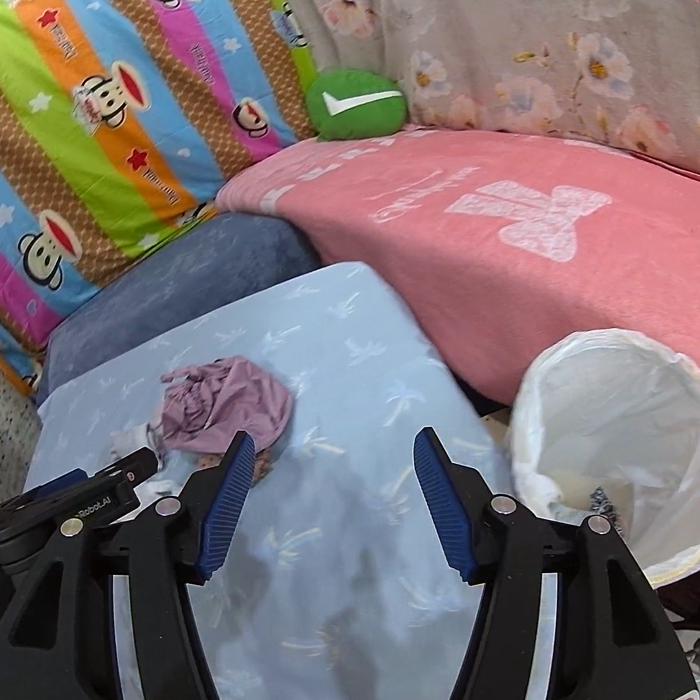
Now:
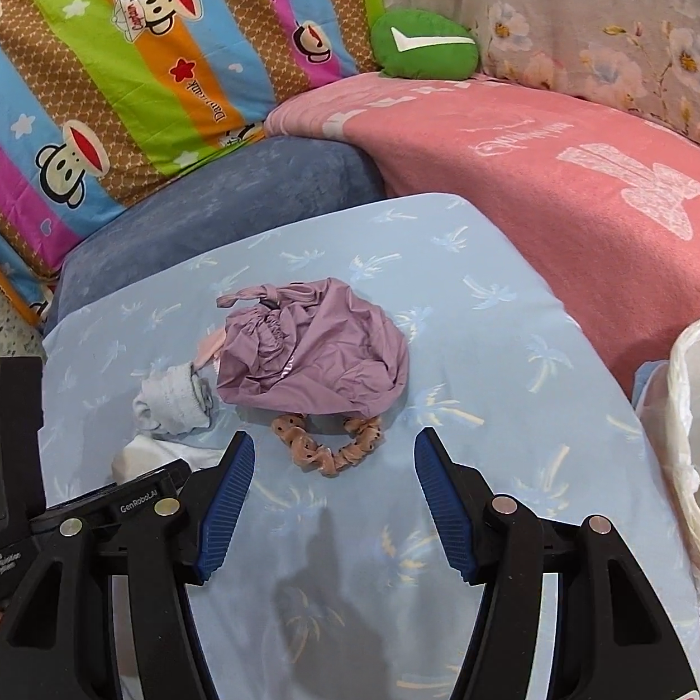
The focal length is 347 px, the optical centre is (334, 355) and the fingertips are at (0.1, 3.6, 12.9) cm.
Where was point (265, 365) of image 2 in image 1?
[192, 421]
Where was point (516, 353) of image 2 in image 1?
[378, 396]
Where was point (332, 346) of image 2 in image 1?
[239, 404]
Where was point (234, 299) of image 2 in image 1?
[171, 376]
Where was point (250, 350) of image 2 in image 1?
[179, 412]
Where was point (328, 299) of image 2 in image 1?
[232, 372]
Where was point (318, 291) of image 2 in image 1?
[227, 366]
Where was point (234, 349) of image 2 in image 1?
[169, 412]
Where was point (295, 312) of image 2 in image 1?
[211, 383]
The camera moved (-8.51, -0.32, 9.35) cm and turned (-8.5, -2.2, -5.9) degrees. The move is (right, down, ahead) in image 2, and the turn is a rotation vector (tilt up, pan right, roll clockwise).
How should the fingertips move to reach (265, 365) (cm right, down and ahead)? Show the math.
Same point in image 1: (192, 421)
Lens distortion: too large to triangulate
Estimated depth ≈ 23.8 cm
Right of the camera = (x − centre x) × depth / focal length = (265 − 334) × 23.8 / 347 = -4.7 cm
Down from the camera = (y − centre y) × depth / focal length = (365 − 355) × 23.8 / 347 = 0.7 cm
Offset = (right, down, depth) − fingertips = (-4.7, 0.7, 23.8) − (0.1, 3.6, 12.9) = (-4.8, -2.9, 10.9) cm
Would the fingertips close on that exact spot? no
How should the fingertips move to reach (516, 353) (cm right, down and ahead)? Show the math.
Same point in image 1: (378, 396)
Lens distortion: too large to triangulate
Estimated depth ≈ 23.6 cm
Right of the camera ≈ 13.7 cm
Down from the camera ≈ -0.1 cm
Offset = (right, down, depth) − fingertips = (13.7, -0.1, 23.6) − (0.1, 3.6, 12.9) = (13.6, -3.7, 10.7) cm
Would the fingertips close on that exact spot? no
